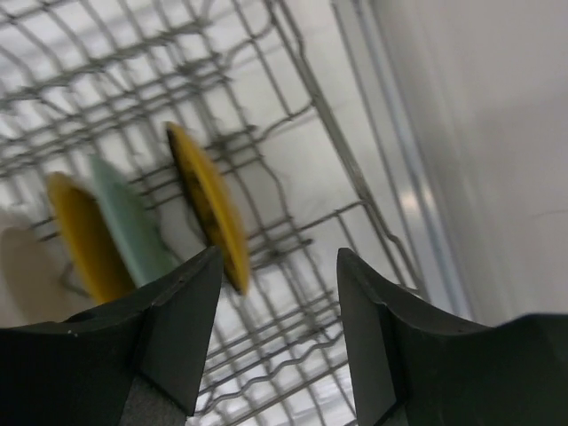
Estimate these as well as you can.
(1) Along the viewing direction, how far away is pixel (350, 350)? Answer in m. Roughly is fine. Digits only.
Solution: 0.12
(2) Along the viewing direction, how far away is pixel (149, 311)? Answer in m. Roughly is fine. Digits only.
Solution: 0.08
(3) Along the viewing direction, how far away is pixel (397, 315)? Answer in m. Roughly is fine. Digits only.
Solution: 0.07
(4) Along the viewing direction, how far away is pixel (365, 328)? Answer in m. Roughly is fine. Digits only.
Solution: 0.09
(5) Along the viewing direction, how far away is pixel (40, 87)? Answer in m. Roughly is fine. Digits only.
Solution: 0.34
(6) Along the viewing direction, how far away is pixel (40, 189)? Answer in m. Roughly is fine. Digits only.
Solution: 0.33
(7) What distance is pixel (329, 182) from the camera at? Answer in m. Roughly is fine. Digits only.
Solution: 0.36
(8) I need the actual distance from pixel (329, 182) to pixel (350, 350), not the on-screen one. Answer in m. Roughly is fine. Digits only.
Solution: 0.26
